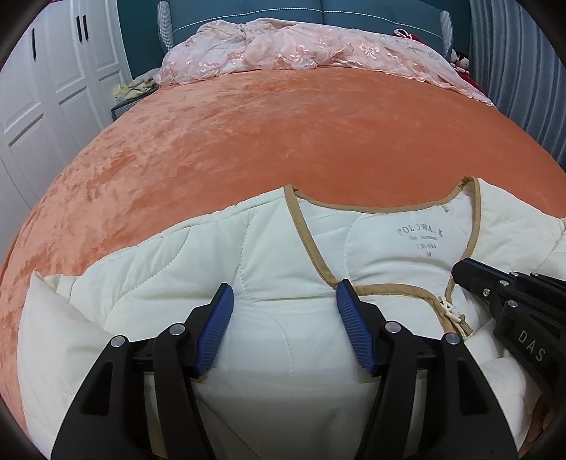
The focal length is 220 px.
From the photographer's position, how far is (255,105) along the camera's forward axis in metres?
0.320

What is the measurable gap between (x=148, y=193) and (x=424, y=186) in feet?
0.823

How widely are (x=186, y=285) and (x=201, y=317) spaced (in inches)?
1.48

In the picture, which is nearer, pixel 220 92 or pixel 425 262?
pixel 425 262

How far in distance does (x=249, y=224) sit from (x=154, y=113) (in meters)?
0.468

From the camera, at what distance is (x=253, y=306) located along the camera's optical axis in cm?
10.6

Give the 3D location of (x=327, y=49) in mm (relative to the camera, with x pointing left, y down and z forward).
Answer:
(-170, -679, 589)

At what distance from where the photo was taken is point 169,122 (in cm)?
32.2

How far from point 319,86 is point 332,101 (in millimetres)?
128

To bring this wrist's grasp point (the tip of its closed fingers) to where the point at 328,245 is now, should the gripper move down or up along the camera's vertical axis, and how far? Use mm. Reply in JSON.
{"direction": "up", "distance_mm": 28}

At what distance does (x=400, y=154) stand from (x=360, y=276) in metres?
0.157

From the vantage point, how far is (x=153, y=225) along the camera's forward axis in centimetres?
14.8

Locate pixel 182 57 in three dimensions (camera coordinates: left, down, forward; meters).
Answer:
(0.415, -0.738, 0.629)

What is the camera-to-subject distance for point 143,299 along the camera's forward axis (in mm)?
106

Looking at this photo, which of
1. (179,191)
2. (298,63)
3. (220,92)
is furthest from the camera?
(298,63)

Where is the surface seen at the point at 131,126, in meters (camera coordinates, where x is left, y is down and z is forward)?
(0.333, -0.239, 0.363)

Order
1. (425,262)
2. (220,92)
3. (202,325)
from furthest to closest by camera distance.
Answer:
(220,92) > (425,262) > (202,325)

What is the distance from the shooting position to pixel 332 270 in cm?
11.4

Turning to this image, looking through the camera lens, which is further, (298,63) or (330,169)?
(298,63)

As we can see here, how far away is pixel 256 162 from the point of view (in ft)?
0.636

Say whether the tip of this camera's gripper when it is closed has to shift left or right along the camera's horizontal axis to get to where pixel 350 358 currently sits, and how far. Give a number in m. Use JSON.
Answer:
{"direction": "right", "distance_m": 0.031}

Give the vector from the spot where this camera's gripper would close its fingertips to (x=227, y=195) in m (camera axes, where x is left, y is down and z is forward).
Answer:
(0.040, -0.064, 0.032)

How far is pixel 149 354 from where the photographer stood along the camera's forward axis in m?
0.062

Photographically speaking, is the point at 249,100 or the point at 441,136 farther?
the point at 249,100

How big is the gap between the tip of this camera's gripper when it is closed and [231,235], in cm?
4.5

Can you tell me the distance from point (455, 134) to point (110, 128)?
2.524 ft

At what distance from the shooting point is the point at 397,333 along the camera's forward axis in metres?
0.067
